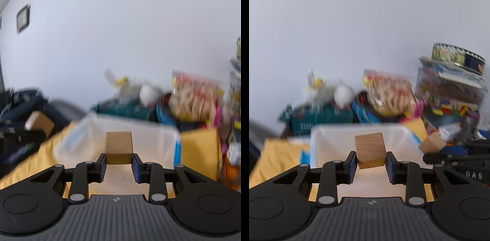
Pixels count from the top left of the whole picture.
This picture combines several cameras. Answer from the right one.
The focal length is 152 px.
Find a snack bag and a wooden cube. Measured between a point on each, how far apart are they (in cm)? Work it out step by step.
Snack bag: pixel (391, 94), depth ≈ 65.0 cm
Wooden cube: pixel (370, 150), depth ≈ 14.3 cm
Difference in the image plane ≈ 17.0 cm
Depth difference = 65.0 - 14.3 = 50.7 cm
Straight-line distance = √(difference in the image plane² + depth difference²) = √(17.0² + 50.7²) = 53.5 cm
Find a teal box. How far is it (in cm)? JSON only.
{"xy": [322, 118], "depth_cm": 59.8}
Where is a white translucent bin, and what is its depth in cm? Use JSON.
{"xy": [330, 145], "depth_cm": 41.1}
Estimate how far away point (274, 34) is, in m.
0.535
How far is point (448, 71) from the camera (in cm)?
51.1
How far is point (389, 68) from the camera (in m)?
0.752
